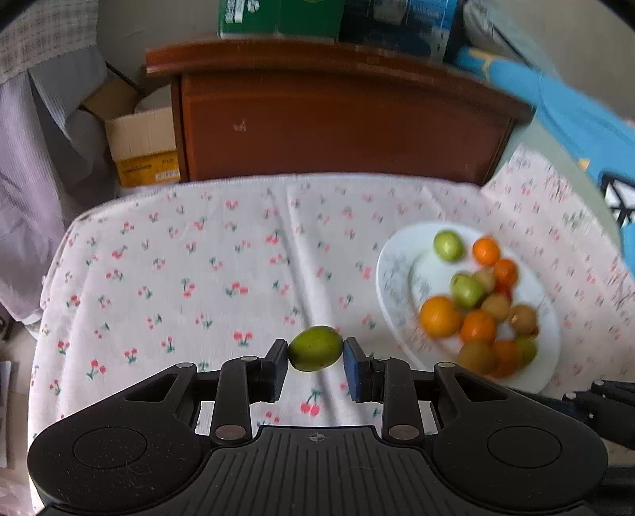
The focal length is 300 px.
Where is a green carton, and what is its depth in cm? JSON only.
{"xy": [314, 18], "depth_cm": 19.8}
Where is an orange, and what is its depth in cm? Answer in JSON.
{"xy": [439, 318], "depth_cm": 20.5}
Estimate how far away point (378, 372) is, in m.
0.100
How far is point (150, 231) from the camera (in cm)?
26.2
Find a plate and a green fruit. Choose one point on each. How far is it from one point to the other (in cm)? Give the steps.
Plate: at (411, 273), depth ≈ 26.0 cm
Green fruit: at (318, 346), depth ≈ 14.2 cm
Difference in the image plane ≈ 9.2 cm
Depth difference = 26.0 - 14.2 = 11.8 cm
Straight-line distance = √(difference in the image plane² + depth difference²) = √(9.2² + 11.8²) = 15.0 cm
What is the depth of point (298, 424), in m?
0.170
